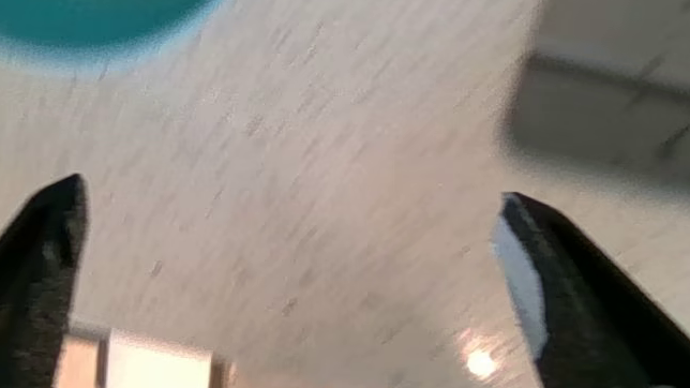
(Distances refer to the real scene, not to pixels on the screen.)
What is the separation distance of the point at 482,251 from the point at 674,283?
0.067m

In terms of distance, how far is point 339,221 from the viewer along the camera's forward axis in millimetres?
250

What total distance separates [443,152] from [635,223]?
7.1 cm

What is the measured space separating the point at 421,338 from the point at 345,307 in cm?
3.1

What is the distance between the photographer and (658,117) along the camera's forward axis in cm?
25.2

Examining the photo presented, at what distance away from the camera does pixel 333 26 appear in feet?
0.786

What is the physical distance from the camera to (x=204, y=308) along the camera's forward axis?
0.254 m

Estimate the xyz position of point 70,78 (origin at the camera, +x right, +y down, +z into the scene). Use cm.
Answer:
(-9.7, -4.1, 23.2)

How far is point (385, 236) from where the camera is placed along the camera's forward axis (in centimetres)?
25.2

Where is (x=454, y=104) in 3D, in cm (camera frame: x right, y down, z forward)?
(3.6, -3.0, 24.7)

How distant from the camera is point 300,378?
0.874 ft

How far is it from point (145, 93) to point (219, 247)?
0.061 metres

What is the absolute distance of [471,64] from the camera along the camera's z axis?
245 mm

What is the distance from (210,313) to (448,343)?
0.090m

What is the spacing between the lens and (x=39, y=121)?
0.234 m

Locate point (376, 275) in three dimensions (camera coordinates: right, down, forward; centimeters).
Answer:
(1.0, 3.0, 25.5)

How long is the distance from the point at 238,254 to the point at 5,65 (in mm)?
106

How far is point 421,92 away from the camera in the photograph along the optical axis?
24.5 cm
